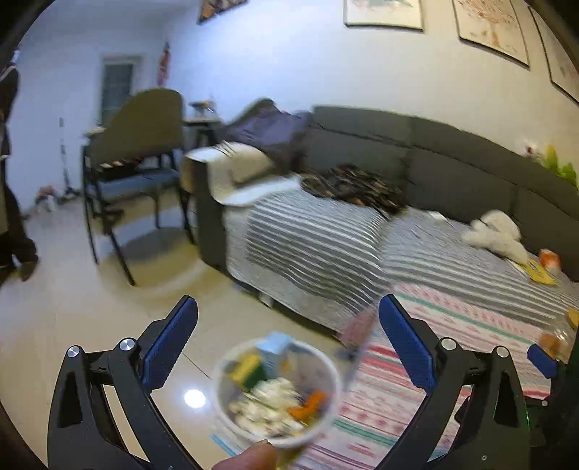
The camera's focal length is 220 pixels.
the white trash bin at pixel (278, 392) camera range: 27.1 centimeters.
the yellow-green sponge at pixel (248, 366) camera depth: 31.0 centimeters.
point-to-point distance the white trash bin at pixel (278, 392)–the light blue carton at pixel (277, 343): 7.9 centimeters.
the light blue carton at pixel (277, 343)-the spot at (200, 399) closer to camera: The light blue carton at pixel (277, 343).
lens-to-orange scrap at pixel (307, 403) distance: 29.3 centimeters.
